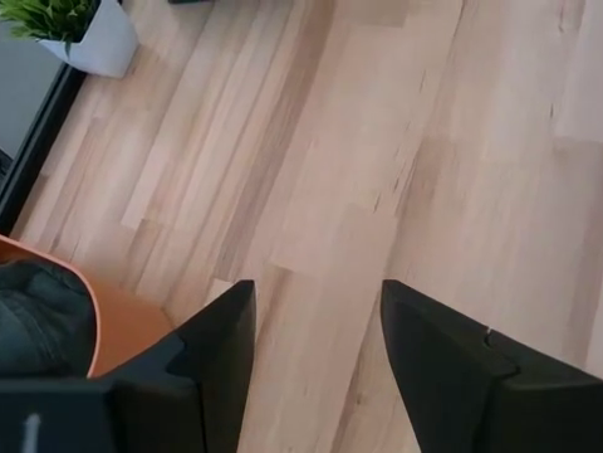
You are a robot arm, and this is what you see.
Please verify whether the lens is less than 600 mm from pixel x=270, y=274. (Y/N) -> Y
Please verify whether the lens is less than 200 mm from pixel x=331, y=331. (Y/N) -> N
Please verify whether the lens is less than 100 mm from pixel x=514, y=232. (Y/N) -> N
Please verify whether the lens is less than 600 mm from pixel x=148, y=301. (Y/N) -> Y
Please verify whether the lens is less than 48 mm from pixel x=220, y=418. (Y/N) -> N
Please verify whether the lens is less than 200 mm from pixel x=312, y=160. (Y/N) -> N
